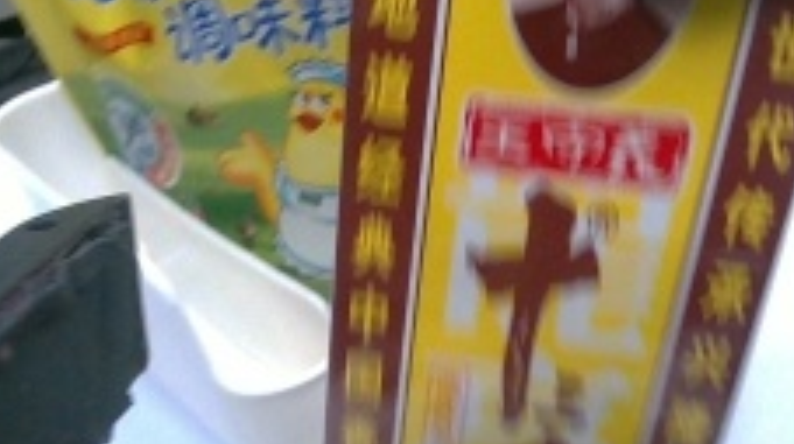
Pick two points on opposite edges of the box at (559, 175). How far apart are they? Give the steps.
Real span ~ 6.2 cm
Edge pixels: (345, 148), (789, 205)
Apparent span = sqrt((789 - 345)**2 + (205 - 148)**2) = 448 px
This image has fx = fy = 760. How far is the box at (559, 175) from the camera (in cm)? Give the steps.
Depth = focal length * real span / apparent span = 760 * 6.2 / 448 = 10.5 cm
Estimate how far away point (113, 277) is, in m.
0.083
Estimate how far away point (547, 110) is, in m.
0.102
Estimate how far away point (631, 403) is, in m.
0.120
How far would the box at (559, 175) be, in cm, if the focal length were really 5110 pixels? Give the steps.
Depth = focal length * real span / apparent span = 5110 * 6.2 / 448 = 70.7 cm
